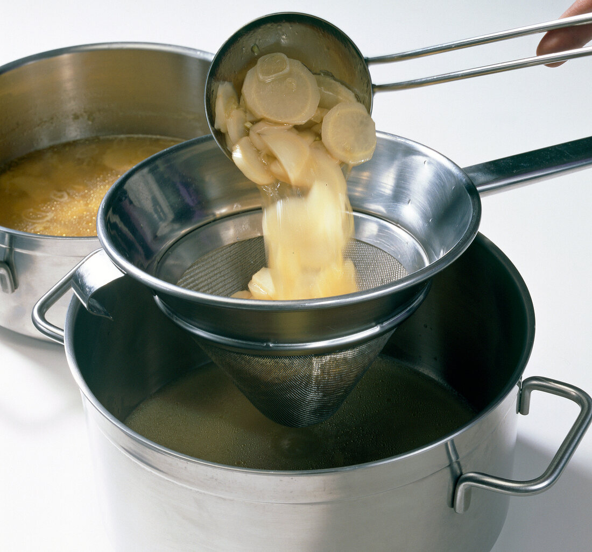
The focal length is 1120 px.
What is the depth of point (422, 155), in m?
0.655
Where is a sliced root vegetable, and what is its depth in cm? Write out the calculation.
Location: (280, 90)
Edge pixels: (247, 73), (317, 107)
Span in pixels = √((317 − 247)² + (107 − 73)²) = 78 px
True span ≈ 4.3 cm
Distance = focal length × true span / span in pixels = 1120 × 4.3 / 78 = 61.7 cm
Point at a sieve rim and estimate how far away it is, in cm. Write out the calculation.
Location: (297, 302)
Edge pixels: (102, 246), (463, 249)
Span in pixels = √((463 − 102)² + (249 − 246)²) = 361 px
True span ≈ 17.6 cm
Distance = focal length × true span / span in pixels = 1120 × 17.6 / 361 = 54.6 cm
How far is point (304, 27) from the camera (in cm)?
62.6
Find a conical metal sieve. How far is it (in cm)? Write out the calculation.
Location: (277, 366)
Edge pixels: (192, 236), (349, 390)
Span in pixels = √((349 − 192)² + (390 − 236)²) = 220 px
True span ≈ 12.8 cm
Distance = focal length × true span / span in pixels = 1120 × 12.8 / 220 = 65.2 cm
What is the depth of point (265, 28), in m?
0.623
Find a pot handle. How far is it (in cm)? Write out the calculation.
Location: (81, 288)
Edge pixels: (37, 328), (110, 259)
Span in pixels = √((110 − 37)² + (328 − 259)²) = 100 px
True span ≈ 5.5 cm
Distance = focal length × true span / span in pixels = 1120 × 5.5 / 100 = 61.6 cm
